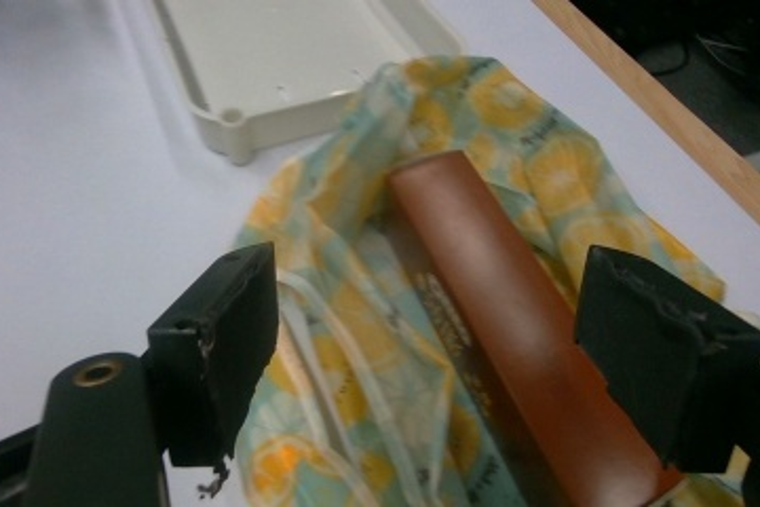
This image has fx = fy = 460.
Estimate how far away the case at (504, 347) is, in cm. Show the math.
True size: about 6.4 cm
Edge pixels: (460, 377), (568, 306)
Apparent size = sqrt((568 - 460)^2 + (377 - 306)^2) = 129 px
Depth = focal length * true size / apparent size = 460 * 6.4 / 129 = 22.8 cm
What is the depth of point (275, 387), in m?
0.23
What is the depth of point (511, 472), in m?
0.22
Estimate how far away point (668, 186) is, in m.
0.35
